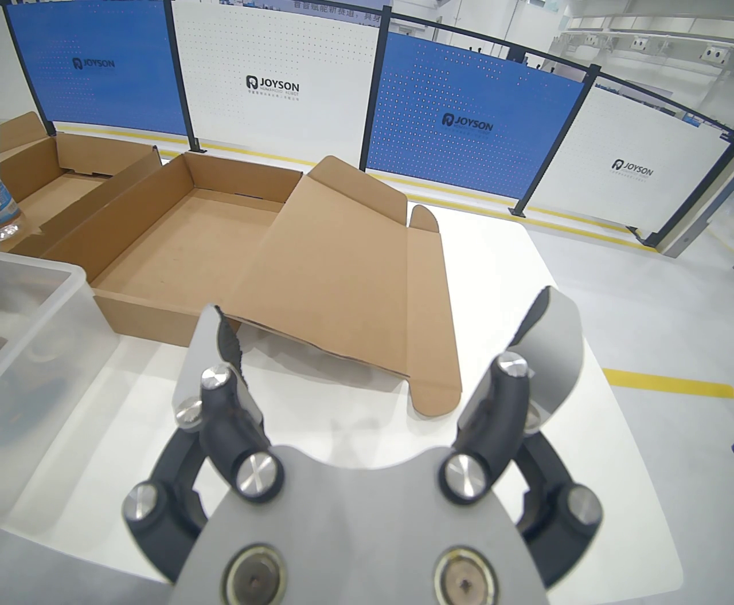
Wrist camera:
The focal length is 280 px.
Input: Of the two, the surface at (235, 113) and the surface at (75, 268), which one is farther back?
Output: The surface at (235, 113)
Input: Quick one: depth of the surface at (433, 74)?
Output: About 1.85 m
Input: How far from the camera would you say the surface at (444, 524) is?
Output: About 0.05 m
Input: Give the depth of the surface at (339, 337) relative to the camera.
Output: About 0.29 m
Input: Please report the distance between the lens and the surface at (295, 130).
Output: About 2.22 m
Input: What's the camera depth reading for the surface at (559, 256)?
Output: About 2.01 m
